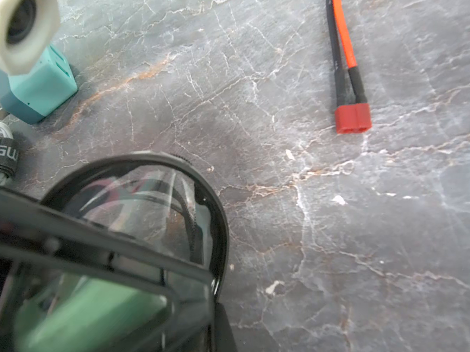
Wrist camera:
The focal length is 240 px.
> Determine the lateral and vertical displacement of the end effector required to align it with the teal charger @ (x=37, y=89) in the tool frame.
To line the gripper up with the teal charger @ (x=37, y=89) in its own frame, it should move 4.5 in to the left and 2.9 in up.
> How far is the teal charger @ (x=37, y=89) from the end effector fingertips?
The fingertips are 6.9 in from the teal charger @ (x=37, y=89).
